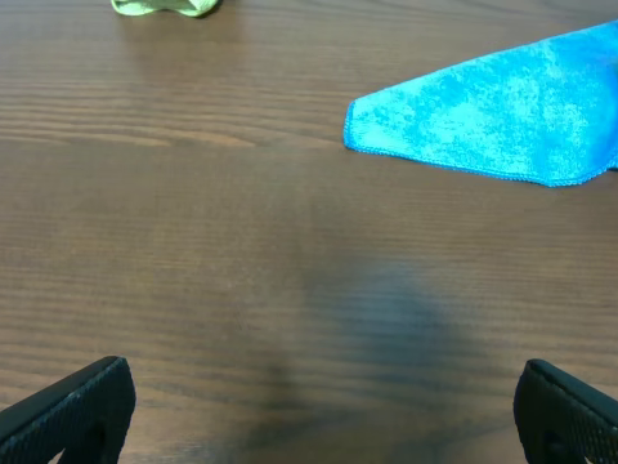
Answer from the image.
extra camera distance pixel (332, 77) compared to pixel (160, 311):
129 mm
extra camera distance pixel (415, 397) compared to pixel (538, 438):
116 mm
extra camera distance pixel (175, 83) compared to pixel (595, 170):
69 mm
